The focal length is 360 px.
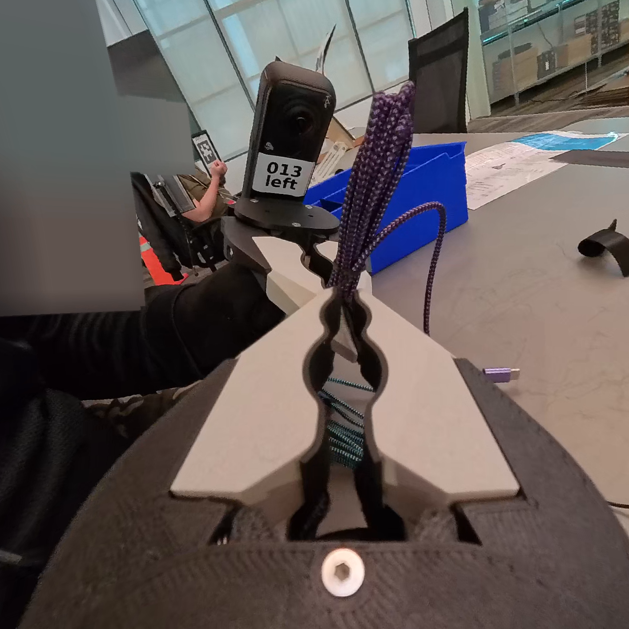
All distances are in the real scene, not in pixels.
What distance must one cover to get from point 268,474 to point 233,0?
551.8 centimetres

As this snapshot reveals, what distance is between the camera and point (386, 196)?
0.447 ft

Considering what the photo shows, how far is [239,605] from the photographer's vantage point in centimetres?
4.6

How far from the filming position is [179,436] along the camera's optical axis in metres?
0.07

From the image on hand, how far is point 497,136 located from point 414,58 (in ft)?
3.54

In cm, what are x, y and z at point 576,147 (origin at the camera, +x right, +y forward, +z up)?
(43.5, 55.9, 27.4)

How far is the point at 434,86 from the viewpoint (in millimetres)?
1517

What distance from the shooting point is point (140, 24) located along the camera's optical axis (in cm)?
417.2

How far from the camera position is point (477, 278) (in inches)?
14.32

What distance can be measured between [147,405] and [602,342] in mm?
463

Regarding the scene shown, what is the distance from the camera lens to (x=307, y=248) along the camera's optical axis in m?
0.24

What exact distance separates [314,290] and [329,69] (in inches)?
211.61

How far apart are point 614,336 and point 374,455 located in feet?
0.84

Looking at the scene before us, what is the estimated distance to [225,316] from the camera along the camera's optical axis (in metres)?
0.28

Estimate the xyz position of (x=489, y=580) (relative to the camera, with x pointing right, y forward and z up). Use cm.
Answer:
(2.4, 4.5, -3.6)

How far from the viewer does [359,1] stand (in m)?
4.36

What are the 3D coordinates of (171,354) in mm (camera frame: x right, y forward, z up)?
(-122, 326, -36)

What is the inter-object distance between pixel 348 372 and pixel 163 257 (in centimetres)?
227.3
